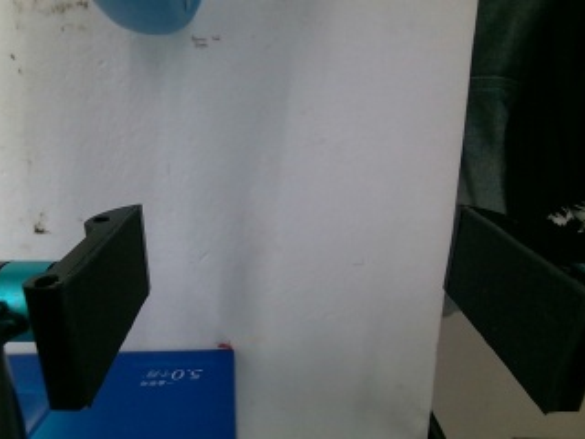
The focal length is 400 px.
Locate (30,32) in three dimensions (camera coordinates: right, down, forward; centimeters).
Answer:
(-14.3, -10.2, 20.5)

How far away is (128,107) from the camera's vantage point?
221 mm

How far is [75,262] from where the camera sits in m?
0.073

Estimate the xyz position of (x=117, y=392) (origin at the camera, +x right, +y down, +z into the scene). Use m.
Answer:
(-0.094, 0.093, 0.206)

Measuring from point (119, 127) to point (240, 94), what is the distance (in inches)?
2.85

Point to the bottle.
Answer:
(148, 15)

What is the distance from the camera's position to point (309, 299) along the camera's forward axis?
261 millimetres

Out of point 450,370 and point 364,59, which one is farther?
point 450,370

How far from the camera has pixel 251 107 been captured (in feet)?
0.760

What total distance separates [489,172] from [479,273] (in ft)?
1.016

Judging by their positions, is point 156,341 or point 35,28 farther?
point 156,341

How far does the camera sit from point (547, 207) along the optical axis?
35.6 cm

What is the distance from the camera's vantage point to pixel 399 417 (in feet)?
0.948

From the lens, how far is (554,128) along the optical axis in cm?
33.0

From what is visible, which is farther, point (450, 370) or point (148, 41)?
point (450, 370)

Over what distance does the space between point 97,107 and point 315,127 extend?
0.126 meters

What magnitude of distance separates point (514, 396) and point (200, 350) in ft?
3.912

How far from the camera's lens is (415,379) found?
285 mm
